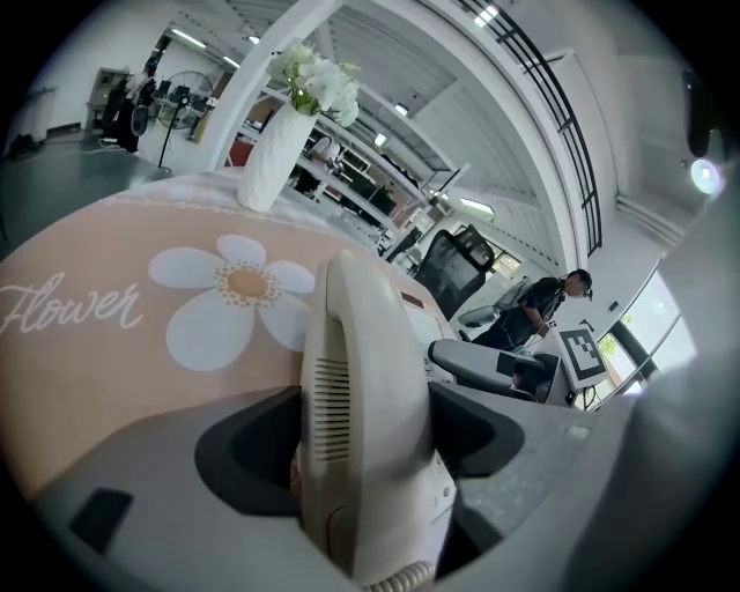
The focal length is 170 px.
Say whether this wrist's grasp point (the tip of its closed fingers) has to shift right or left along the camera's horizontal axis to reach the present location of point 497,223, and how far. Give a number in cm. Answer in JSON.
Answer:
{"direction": "right", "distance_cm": 316.0}

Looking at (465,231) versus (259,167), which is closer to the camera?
(259,167)

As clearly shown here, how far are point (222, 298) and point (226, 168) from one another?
211.2 cm

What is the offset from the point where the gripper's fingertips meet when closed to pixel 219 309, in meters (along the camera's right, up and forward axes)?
(-0.131, 0.043, 0.009)

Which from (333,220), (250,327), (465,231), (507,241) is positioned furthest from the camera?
(507,241)

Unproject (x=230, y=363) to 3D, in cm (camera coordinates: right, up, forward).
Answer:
(-9.7, -4.8, 10.1)

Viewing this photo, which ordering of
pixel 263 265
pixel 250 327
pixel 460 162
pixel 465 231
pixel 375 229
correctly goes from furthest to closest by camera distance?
pixel 460 162
pixel 375 229
pixel 465 231
pixel 263 265
pixel 250 327

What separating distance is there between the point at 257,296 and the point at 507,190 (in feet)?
12.184

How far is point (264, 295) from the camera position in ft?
0.528

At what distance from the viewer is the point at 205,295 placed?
4.58 inches

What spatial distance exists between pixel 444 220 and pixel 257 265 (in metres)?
5.889

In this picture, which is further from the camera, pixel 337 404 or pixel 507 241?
pixel 507 241

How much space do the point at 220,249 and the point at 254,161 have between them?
16.0 cm

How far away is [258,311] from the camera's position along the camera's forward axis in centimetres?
14.5

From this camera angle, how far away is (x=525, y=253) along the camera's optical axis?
2.991 metres

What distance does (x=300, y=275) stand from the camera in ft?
0.722

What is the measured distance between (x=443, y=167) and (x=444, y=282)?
131.8 centimetres

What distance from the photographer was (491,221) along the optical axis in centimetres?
310.7

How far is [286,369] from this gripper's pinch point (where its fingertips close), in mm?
75

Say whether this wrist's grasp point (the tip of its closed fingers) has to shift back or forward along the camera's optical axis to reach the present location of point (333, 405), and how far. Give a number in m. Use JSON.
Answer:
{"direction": "back", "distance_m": 0.032}

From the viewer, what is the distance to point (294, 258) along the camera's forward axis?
238 millimetres

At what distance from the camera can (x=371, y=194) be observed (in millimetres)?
2131

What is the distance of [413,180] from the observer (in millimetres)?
1466

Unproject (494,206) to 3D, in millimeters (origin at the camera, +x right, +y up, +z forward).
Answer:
(2675, 1917, 2949)

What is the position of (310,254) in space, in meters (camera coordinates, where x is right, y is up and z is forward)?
(-0.093, 0.070, 0.275)

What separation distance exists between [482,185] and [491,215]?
690mm

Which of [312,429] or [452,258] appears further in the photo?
[452,258]
